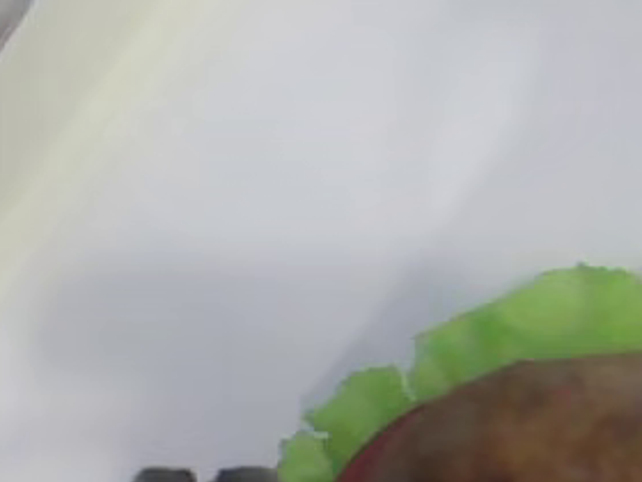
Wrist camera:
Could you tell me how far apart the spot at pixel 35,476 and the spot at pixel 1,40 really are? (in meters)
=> ~0.101m.
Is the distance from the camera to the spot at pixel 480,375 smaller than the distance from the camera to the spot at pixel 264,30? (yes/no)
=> Yes.
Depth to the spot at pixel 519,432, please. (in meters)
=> ~0.163m.
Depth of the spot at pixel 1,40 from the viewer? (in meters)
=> ~0.254m.
